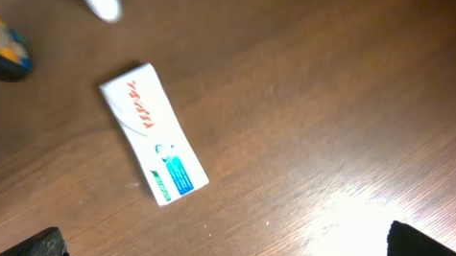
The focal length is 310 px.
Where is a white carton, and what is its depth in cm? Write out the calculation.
Pixel: (134, 94)
Edge pixels: (124, 74), (185, 194)
Apparent size = √((185 - 124)² + (194 - 74)²) = 135 px
Physical size ≈ 12.1 cm
Depth = focal length · physical size / apparent size = 310 · 12.1 / 135 = 27.8 cm
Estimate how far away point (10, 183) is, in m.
0.295
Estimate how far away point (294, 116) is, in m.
0.322
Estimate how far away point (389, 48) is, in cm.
33.5
